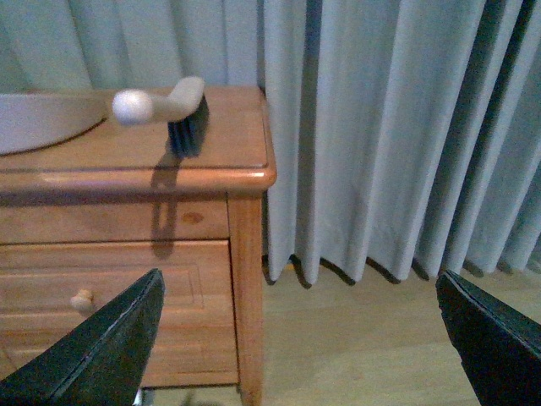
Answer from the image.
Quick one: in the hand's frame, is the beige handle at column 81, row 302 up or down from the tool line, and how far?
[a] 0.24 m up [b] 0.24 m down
b
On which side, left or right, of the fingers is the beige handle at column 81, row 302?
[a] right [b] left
b
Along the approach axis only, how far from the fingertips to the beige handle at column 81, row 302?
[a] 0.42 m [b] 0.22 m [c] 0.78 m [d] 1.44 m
b
